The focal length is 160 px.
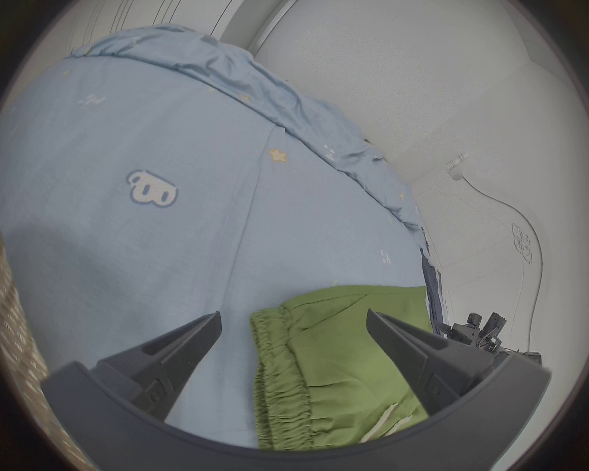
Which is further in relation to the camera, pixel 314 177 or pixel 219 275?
pixel 314 177

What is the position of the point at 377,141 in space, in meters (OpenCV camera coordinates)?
(0.764, -0.864, 1.231)

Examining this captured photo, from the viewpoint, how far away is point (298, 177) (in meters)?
0.248

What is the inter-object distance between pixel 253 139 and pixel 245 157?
0.176ft

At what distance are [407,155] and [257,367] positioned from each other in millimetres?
1813

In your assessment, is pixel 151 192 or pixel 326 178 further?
pixel 326 178

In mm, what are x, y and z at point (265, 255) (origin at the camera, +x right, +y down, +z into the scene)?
(-29, 19, 153)

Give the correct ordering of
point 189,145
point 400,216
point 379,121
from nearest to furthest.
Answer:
1. point 189,145
2. point 400,216
3. point 379,121

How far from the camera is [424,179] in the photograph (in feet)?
3.176

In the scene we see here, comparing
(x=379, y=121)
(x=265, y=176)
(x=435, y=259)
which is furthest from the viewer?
(x=379, y=121)

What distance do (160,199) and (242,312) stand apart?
119 mm

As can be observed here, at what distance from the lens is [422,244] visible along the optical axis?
0.699 meters

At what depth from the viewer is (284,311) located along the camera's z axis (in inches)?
5.15

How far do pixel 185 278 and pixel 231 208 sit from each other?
8.0 cm

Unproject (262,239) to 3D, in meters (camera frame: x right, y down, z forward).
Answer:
(-0.033, 0.004, 0.159)

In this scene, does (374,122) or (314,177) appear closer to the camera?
(314,177)

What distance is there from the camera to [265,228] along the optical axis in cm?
16.8

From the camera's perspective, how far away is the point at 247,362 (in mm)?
100

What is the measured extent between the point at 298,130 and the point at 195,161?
0.255 metres

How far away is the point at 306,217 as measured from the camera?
21.7 centimetres

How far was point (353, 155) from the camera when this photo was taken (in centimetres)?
39.7

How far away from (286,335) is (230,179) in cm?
16.7

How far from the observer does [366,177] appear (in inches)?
16.75
